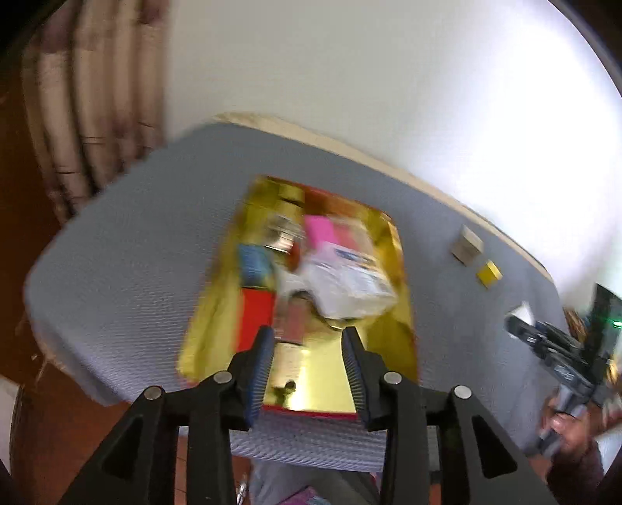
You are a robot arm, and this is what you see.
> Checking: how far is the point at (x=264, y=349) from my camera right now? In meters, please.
0.095 m.
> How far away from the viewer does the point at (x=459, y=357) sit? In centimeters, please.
25.9 cm.
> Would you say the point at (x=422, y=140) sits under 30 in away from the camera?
Yep.
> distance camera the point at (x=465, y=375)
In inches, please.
9.6 in.
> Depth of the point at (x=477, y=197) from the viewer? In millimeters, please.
522 mm.
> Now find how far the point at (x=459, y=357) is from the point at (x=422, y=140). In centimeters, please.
48.2 cm.
